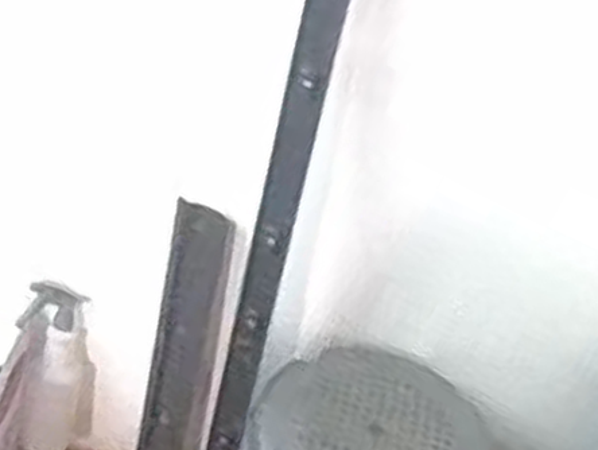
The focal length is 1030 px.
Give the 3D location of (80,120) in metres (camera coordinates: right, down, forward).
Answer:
(-0.349, -0.167, 1.631)

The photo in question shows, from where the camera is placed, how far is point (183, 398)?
158.3cm

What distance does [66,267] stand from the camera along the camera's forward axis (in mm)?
1665

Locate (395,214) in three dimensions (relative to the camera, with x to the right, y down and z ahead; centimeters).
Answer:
(13.4, -1.3, 151.2)

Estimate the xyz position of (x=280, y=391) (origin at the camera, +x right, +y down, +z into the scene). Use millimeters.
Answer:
(-26, 232, 1439)

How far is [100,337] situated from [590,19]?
0.888 metres

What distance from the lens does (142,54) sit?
5.333 ft

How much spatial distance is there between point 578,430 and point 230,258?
22.72 inches

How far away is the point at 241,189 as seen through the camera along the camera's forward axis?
5.578 feet

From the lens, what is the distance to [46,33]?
1568 mm

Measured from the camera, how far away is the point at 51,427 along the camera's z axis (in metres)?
1.677

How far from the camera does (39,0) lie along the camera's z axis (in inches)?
61.00

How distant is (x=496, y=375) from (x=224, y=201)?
19.83 inches

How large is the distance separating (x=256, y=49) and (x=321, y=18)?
1.574 feet

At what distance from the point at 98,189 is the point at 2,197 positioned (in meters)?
0.158

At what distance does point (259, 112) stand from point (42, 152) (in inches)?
13.95

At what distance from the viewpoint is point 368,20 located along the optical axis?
1.222 meters

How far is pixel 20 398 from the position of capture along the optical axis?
61.43 inches
